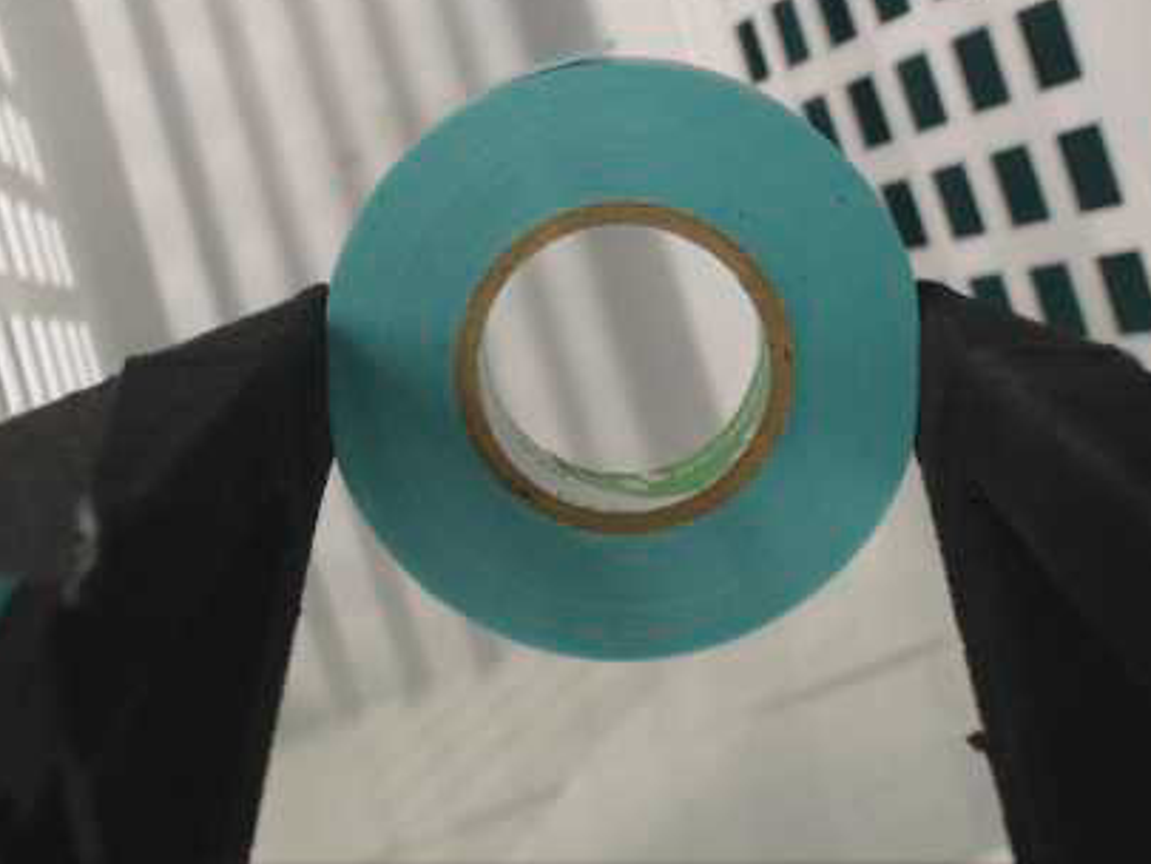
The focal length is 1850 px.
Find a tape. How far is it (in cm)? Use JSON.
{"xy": [575, 558], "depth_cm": 15.6}
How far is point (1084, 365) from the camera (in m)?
0.128
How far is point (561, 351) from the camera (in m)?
0.314
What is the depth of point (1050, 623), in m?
0.127
